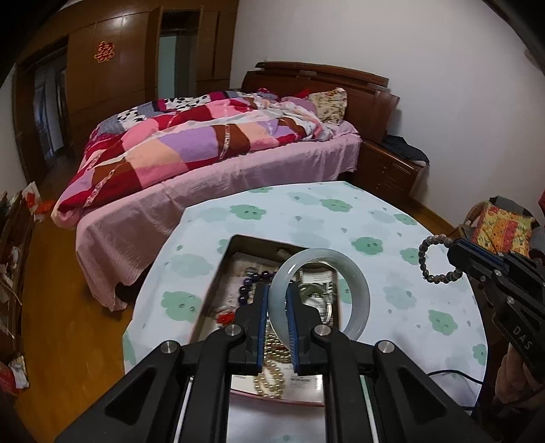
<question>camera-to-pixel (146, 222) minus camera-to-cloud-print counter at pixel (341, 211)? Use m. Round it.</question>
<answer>0.26 metres</answer>
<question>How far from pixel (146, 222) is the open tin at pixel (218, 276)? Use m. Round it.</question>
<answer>0.61 metres</answer>
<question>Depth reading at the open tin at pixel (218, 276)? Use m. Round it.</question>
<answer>0.25 metres</answer>
